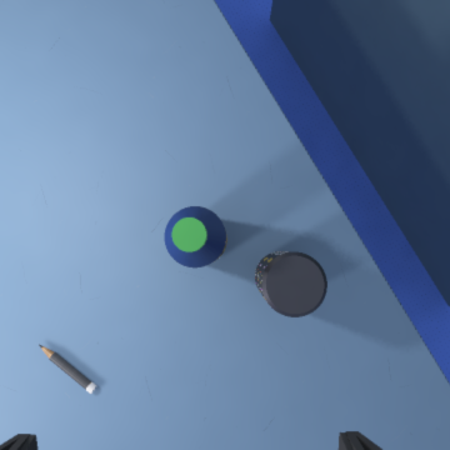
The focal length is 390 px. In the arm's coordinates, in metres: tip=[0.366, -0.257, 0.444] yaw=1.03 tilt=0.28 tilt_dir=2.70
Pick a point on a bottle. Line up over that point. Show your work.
Bottle: pixel (195, 236)
Spot straight below the gripper: (222, 289)
Offset right in the picture: about -0.018 m
Offset up in the picture: about 0.064 m
Picture right, in the arm's axes = (cos(yaw), sin(yaw)) = (cos(1.03), sin(1.03)) = (0.515, 0.857)
Picture up, in the arm's axes = (-sin(yaw), cos(yaw)) = (-0.857, 0.515)
Move = offset right * picture right + offset up * picture up = -0.018 * (0.515, 0.857) + 0.064 * (-0.857, 0.515) = (-0.064, 0.018) m
Target = tip + move = (0.366, -0.257) + (-0.064, 0.018) = (0.302, -0.239) m
Distance to move = sqrt((-0.064)^2 + 0.018^2) = 0.066 m
Lined up already (within 0.02 m)? 0.066 >= 0.02, so no
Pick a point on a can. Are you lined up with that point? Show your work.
Can: pixel (291, 283)
Spot straight below the gripper: (222, 289)
Offset right in the picture: about 0.072 m
Offset up in the picture: about 0.018 m
Picture right, in the arm's axes = (cos(yaw), sin(yaw)) = (cos(1.03), sin(1.03)) = (0.515, 0.857)
Picture up, in the arm's axes = (-sin(yaw), cos(yaw)) = (-0.857, 0.515)
Move = offset right * picture right + offset up * picture up = 0.072 * (0.515, 0.857) + 0.018 * (-0.857, 0.515) = (0.022, 0.071) m
Target = tip + move = (0.366, -0.257) + (0.022, 0.071) = (0.388, -0.186) m
Distance to move = sqrt(0.022^2 + 0.071^2) = 0.074 m
Lined up (within 0.02 m)? 0.074 >= 0.02, so no
